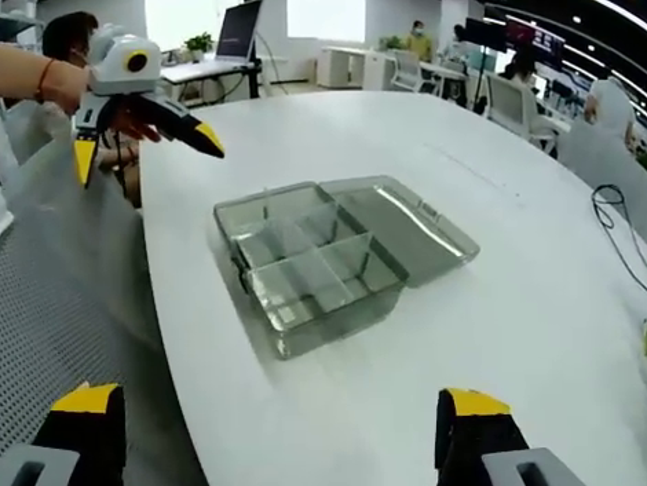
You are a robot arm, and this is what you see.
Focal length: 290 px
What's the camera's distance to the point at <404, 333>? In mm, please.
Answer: Looks like 237 millimetres.
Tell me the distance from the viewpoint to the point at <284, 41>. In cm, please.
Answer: 415.0 centimetres or so.
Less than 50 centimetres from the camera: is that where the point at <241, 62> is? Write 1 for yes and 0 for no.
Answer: 0
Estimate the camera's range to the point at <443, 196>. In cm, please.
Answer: It's about 42.6 centimetres away.
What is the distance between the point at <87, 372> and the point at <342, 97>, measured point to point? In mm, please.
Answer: ~979 millimetres
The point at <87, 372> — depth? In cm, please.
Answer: Roughly 12.9 centimetres from the viewpoint.
